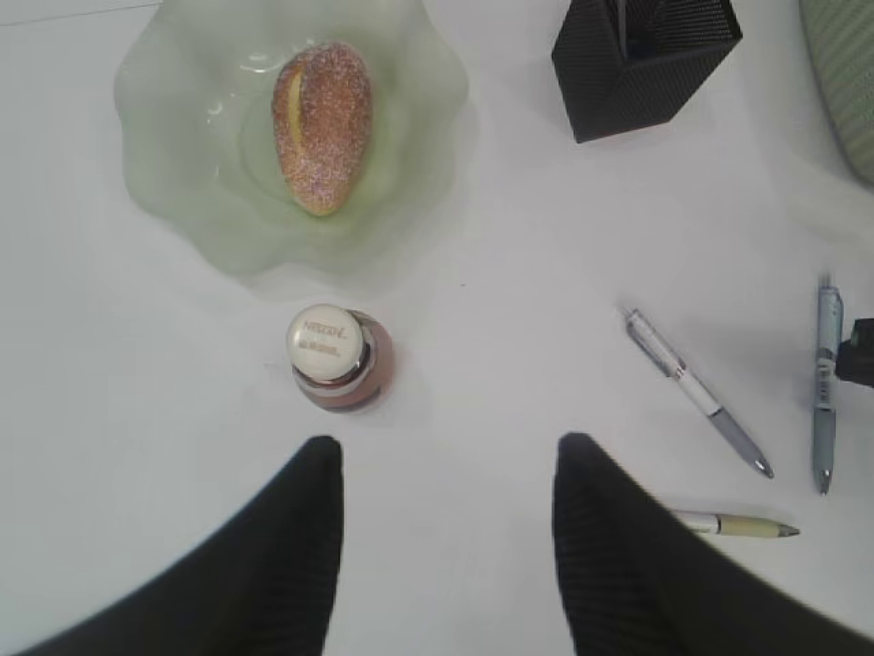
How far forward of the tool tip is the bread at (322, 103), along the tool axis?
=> 32.6 cm.
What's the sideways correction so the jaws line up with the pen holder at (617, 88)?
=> Right by 10.3 cm.
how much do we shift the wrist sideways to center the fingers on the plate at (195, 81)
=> Left by 16.8 cm.
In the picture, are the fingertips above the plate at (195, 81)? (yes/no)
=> No.
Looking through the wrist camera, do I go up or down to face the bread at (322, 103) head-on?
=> Up.
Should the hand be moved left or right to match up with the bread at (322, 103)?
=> Left.
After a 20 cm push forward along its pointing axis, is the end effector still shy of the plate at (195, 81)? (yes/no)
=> Yes.
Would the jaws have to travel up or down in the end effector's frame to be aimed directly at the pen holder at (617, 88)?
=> Up.
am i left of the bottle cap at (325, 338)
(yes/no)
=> No.
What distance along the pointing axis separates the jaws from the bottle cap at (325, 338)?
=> 16.1 cm.
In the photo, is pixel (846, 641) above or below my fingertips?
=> Below.
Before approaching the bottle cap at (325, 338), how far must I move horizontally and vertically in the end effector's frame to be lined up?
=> Left by 5.1 cm; down by 4.3 cm.
